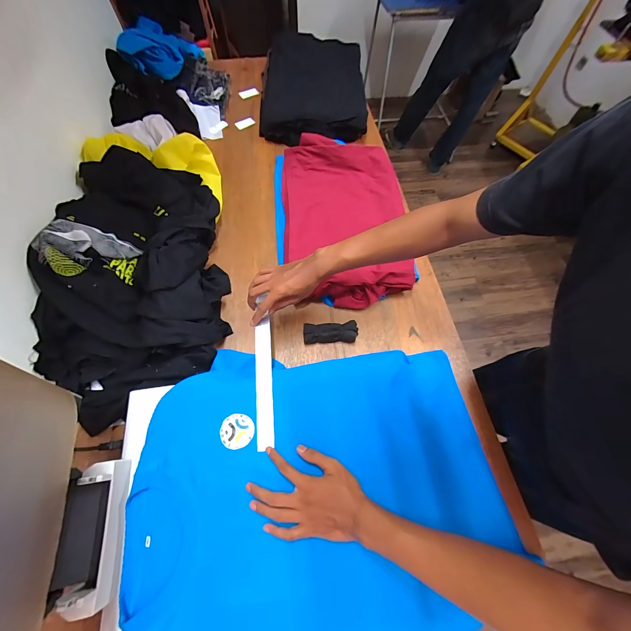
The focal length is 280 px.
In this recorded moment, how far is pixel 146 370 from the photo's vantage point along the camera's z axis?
1.932ft

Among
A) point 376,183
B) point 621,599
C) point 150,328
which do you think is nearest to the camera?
point 621,599

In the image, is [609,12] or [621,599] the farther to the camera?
[609,12]

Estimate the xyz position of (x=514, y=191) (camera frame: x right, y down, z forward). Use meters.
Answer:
(0.237, -0.148, 0.331)

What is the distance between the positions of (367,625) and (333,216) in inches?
33.71

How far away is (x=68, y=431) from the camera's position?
0.423 metres

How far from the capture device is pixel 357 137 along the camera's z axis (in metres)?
0.962

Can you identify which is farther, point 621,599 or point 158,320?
point 158,320

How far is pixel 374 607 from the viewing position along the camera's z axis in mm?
396

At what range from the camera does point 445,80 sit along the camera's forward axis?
1.771 meters

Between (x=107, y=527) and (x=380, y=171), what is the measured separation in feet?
3.370

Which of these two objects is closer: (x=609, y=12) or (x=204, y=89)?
(x=204, y=89)

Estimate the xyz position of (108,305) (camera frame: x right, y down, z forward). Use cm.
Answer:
(-43.6, -2.2, 58.6)

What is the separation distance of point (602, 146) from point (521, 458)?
528 millimetres

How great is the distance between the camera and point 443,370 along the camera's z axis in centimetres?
63.2

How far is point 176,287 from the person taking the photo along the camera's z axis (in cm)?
57.8

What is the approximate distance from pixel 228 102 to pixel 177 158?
17.16 inches

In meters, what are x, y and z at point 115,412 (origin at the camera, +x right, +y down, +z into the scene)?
(-0.417, 0.203, 0.581)

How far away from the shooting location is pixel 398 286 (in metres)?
0.690

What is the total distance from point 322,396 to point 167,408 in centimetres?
27.9

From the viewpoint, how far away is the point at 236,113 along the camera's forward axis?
1.028m

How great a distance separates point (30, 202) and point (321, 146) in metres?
1.280

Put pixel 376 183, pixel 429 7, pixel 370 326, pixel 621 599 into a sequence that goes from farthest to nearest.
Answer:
pixel 429 7, pixel 376 183, pixel 370 326, pixel 621 599
